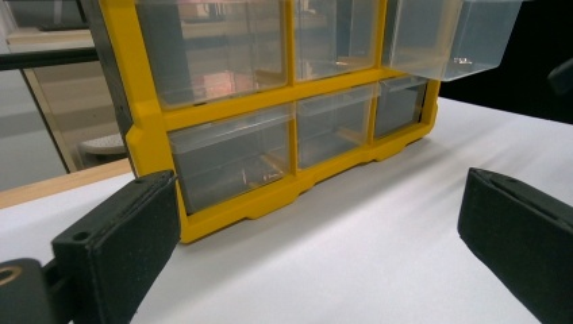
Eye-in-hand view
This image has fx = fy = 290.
range to the surface at x=93, y=185:
0.359 m.
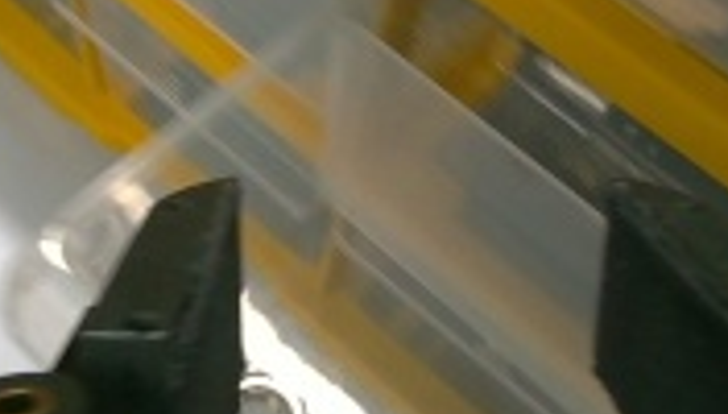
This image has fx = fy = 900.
range to the surface at x=407, y=6:
0.180 m.
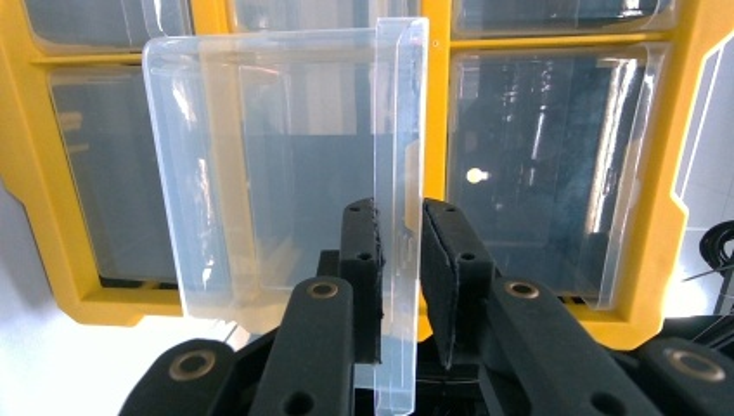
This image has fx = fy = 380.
range to the surface at x=721, y=195:
1.735 m.
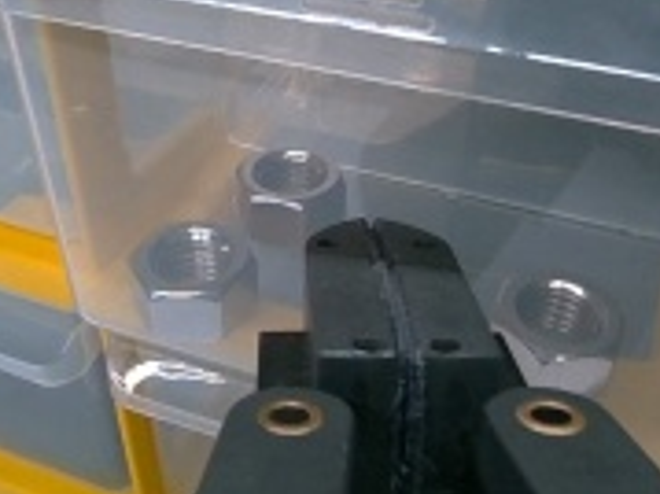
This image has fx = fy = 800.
range to the surface at x=134, y=204:
0.137 m.
